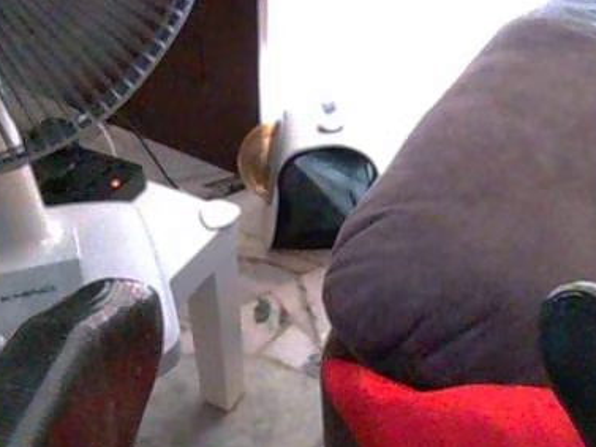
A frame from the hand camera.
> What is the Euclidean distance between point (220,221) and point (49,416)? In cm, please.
64.1 cm
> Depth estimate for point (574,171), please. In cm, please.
38.6 cm
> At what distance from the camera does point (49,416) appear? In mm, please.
63 mm
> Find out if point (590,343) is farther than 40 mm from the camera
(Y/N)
Y
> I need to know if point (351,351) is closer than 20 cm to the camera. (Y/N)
N
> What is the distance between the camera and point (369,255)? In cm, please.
35.8 cm
